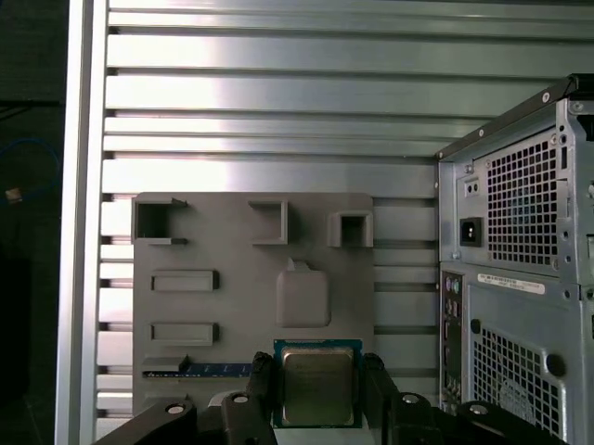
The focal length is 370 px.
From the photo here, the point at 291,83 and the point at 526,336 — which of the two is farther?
the point at 291,83

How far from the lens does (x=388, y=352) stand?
33.9 cm

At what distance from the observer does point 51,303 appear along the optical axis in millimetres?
1171

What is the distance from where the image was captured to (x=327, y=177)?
13.51 inches

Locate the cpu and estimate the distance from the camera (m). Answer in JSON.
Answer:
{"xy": [317, 382], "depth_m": 0.147}

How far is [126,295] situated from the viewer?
0.34 meters

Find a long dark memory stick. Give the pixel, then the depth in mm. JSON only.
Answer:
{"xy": [218, 370], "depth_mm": 315}

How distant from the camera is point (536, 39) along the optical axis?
35.3cm

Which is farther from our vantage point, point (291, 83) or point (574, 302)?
point (291, 83)

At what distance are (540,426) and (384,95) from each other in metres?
0.28

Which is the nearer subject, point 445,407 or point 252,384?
point 252,384

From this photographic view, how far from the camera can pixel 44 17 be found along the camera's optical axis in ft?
3.93

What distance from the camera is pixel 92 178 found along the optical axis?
0.34 metres

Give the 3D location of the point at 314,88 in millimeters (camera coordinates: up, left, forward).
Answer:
(131, -16, 347)

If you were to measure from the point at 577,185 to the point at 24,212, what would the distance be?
1.44 metres

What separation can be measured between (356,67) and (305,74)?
0.161ft

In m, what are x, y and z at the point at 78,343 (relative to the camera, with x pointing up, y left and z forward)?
(-0.109, 0.204, 0.338)

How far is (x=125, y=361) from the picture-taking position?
33.6 cm

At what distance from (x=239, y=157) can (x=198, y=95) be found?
71mm
